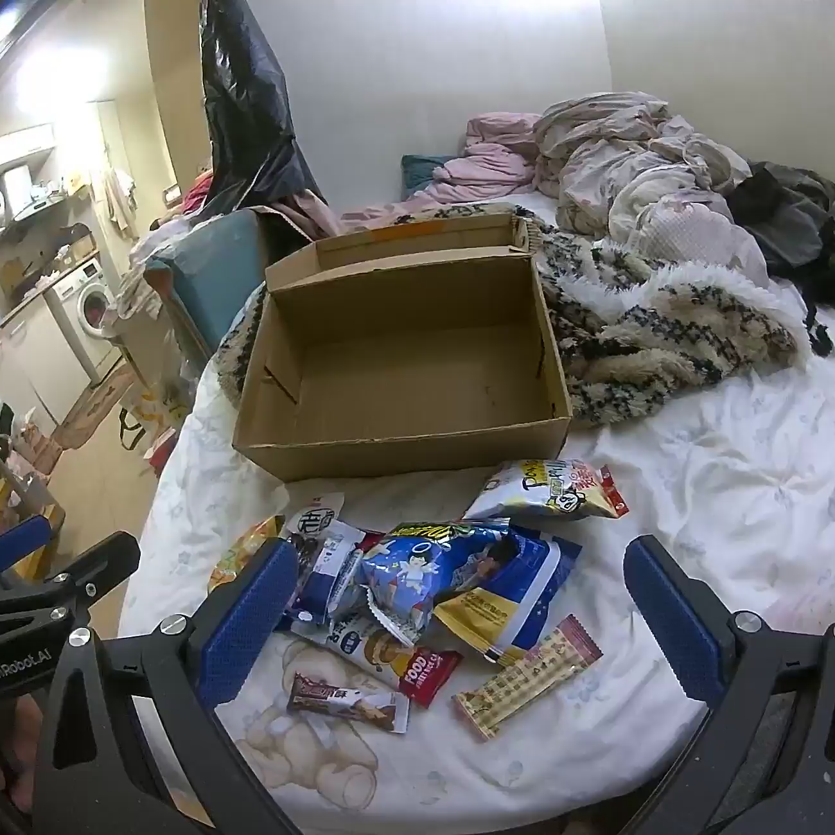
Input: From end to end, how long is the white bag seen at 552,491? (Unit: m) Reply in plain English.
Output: The maximum extent of the white bag seen at 552,491 is roughly 0.100m.
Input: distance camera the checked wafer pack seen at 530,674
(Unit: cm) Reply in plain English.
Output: The checked wafer pack seen at 530,674 lies at roughly 21.0cm from the camera.
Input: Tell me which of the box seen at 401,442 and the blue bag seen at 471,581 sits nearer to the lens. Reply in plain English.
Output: Of the box seen at 401,442 and the blue bag seen at 471,581, the camera is closer to the blue bag.
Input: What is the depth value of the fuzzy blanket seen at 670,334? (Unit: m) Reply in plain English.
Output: From the lens, the fuzzy blanket seen at 670,334 is about 0.382m away.
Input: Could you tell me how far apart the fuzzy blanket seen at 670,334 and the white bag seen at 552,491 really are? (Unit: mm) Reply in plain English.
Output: A string stretched from the fuzzy blanket seen at 670,334 to the white bag seen at 552,491 would measure 245mm.
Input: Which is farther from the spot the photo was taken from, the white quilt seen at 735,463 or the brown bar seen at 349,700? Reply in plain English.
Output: Between the white quilt seen at 735,463 and the brown bar seen at 349,700, the one lying at greater depth is the white quilt.
